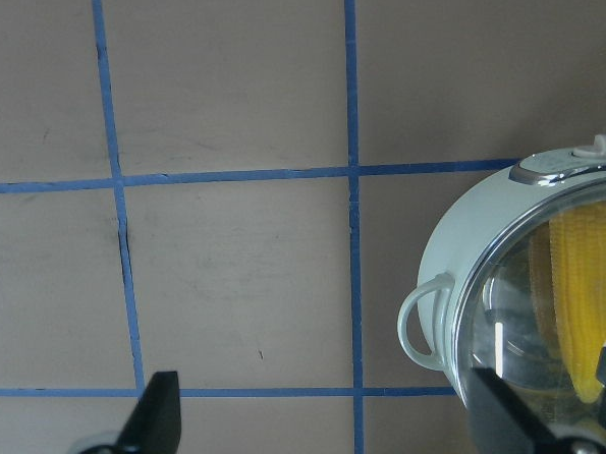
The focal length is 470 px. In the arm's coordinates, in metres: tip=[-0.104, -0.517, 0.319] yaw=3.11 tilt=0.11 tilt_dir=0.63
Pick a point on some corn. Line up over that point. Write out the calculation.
Corn: at (577, 230)
Spot straight below the gripper: (322, 213)
Gap right in the image ~ 0.201 m
Gap up in the image ~ 0.004 m
Image right, in the arm's axes = (cos(yaw), sin(yaw)) = (cos(3.11), sin(3.11)) = (-1.000, 0.032)
Image up, in the arm's axes = (-sin(yaw), cos(yaw)) = (-0.032, -1.000)
Move = gap right * image right + gap up * image up = 0.201 * (-1.000, 0.032) + 0.004 * (-0.032, -1.000) = (-0.201, 0.002) m
New position = tip + move = (-0.104, -0.517) + (-0.201, 0.002) = (-0.305, -0.515) m
Length of the move = sqrt((-0.201)**2 + 0.002**2) = 0.201 m
Lined up before moving (within 0.02 m)? 0.201 >= 0.02, so no
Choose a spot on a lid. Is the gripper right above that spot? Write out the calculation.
Lid: at (530, 321)
Spot straight below the gripper: (322, 213)
Gap right in the image ~ 0.192 m
Gap up in the image ~ -0.092 m
Image right, in the arm's axes = (cos(yaw), sin(yaw)) = (cos(3.11), sin(3.11)) = (-1.000, 0.032)
Image up, in the arm's axes = (-sin(yaw), cos(yaw)) = (-0.032, -1.000)
Move = gap right * image right + gap up * image up = 0.192 * (-1.000, 0.032) + (-0.092) * (-0.032, -1.000) = (-0.189, 0.098) m
New position = tip + move = (-0.104, -0.517) + (-0.189, 0.098) = (-0.293, -0.419) m
Length of the move = sqrt((-0.189)**2 + 0.098**2) = 0.213 m
Lined up (within 0.02 m)? 0.213 >= 0.02, so no
